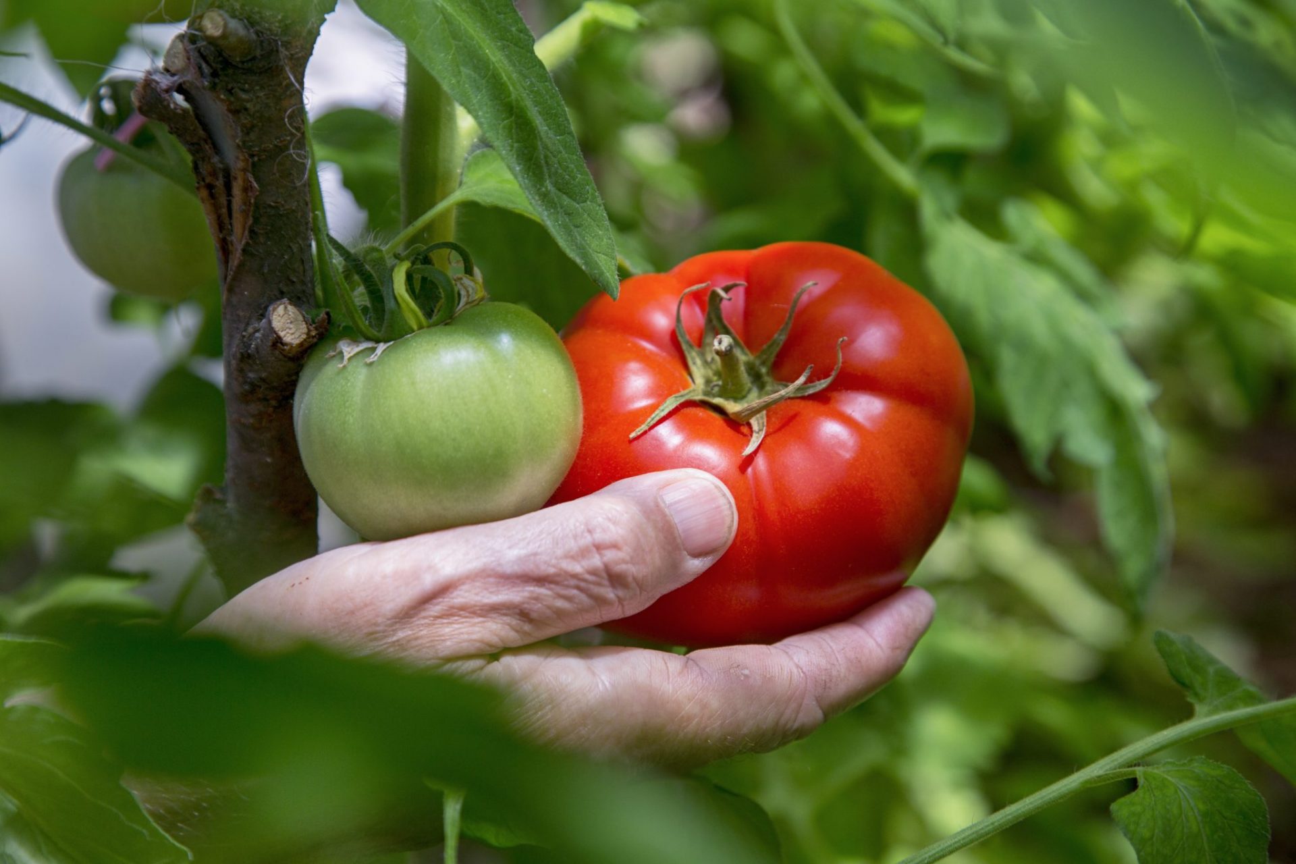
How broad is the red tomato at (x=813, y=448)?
Roughly 10.2 centimetres
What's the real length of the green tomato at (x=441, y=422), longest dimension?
Roughly 6.2 centimetres
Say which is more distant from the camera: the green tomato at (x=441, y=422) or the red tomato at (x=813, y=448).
The red tomato
